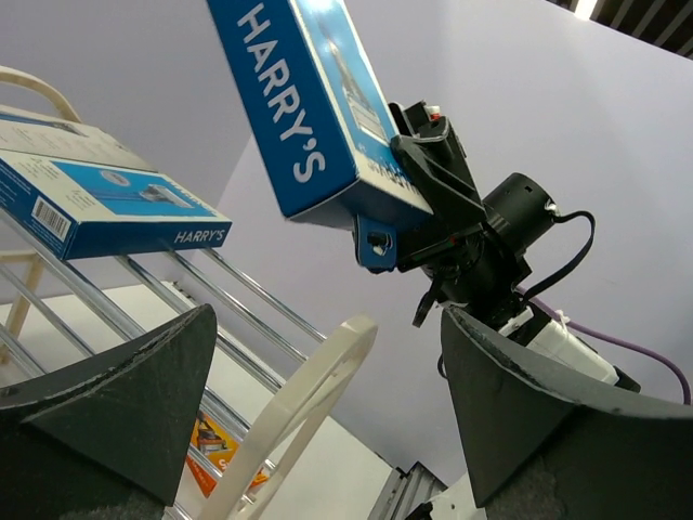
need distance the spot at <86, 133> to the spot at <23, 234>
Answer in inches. I'd say 8.1 inches.
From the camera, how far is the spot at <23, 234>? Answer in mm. It's about 318 millimetres away.
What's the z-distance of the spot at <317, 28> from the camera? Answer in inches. Estimated at 6.8 inches.
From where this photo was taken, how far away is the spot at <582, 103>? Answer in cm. The camera is 78.1 centimetres from the spot at <582, 103>.
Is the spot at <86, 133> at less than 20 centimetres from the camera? no
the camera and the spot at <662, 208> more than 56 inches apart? no
